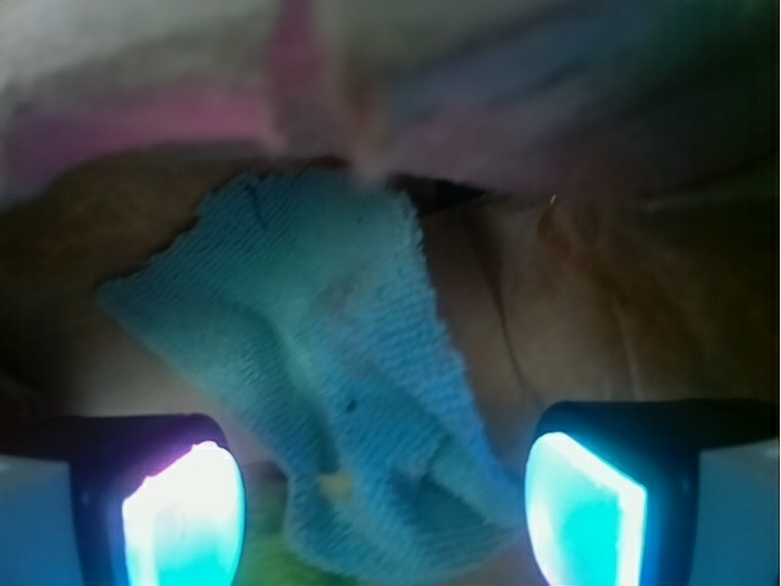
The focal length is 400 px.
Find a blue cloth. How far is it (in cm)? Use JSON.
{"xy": [294, 304], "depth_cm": 11.3}
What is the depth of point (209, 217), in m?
0.117
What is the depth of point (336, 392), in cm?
9.0
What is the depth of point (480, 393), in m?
0.123
